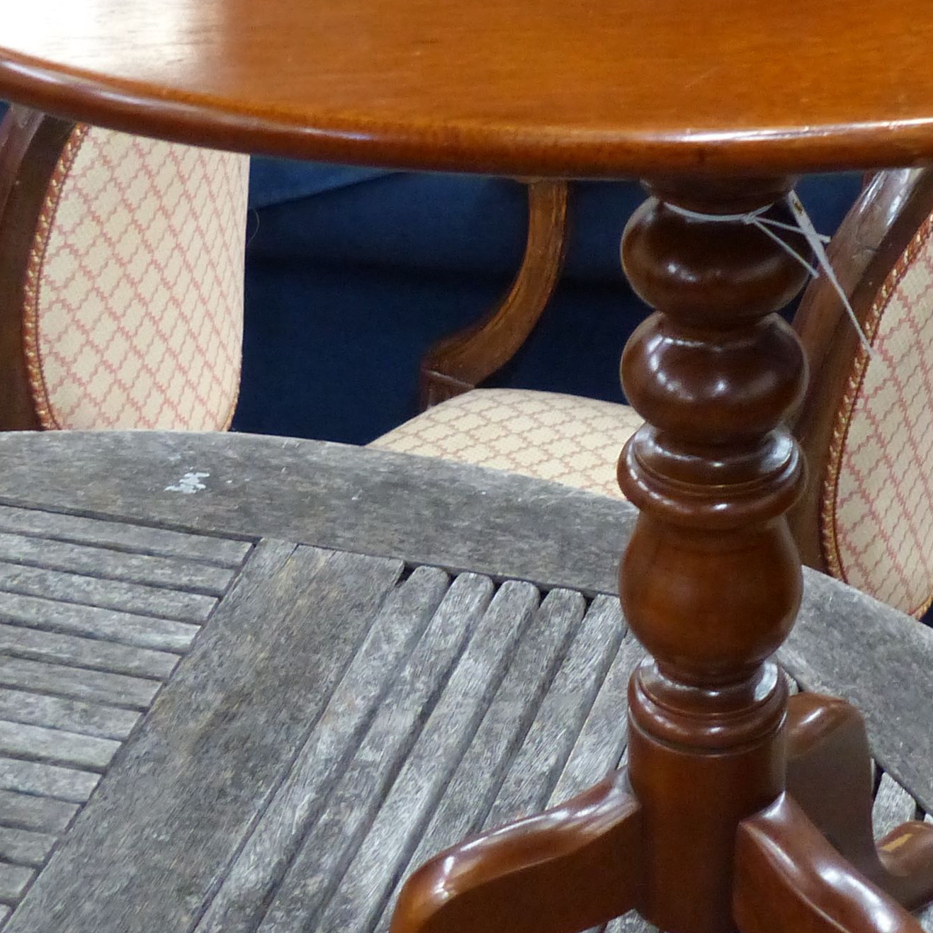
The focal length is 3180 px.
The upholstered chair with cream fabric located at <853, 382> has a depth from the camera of 6.7 ft.
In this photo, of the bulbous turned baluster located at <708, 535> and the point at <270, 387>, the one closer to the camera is the bulbous turned baluster located at <708, 535>.
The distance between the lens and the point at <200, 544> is 5.6 ft.
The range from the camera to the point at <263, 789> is 5.1 ft.
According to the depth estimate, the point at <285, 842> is 5.0 ft from the camera.
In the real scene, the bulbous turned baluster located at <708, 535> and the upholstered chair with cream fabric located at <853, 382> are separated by 2.4 ft, point to point.
